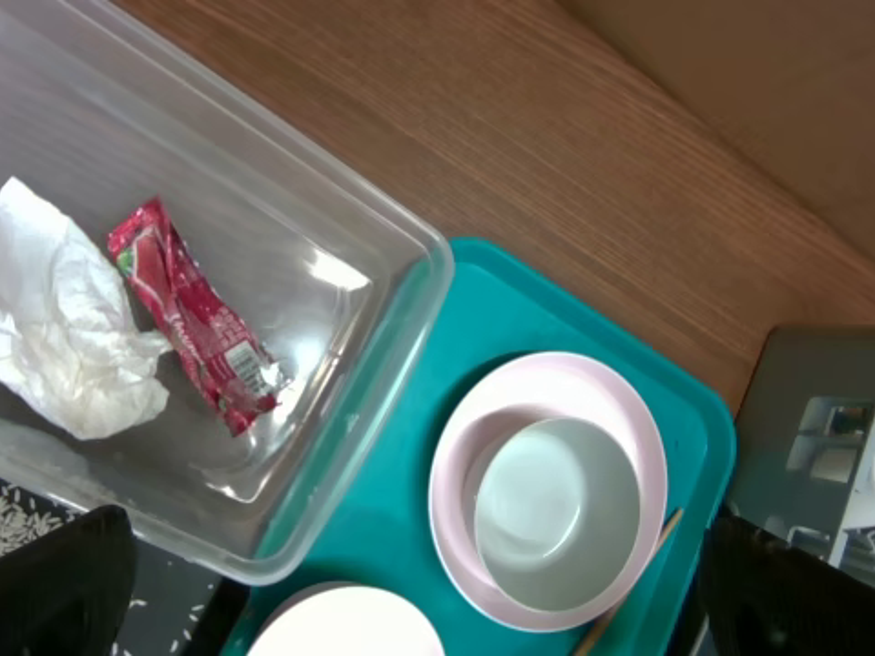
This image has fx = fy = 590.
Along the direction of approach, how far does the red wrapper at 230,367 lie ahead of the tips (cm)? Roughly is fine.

22

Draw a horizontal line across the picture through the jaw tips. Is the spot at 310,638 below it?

yes

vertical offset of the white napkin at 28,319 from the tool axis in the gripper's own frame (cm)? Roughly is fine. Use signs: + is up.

-5

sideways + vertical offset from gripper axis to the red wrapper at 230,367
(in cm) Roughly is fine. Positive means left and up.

(+11, -10)

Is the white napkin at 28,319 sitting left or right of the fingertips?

left

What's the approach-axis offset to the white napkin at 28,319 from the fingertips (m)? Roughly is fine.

0.19

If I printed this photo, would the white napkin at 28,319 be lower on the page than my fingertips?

no

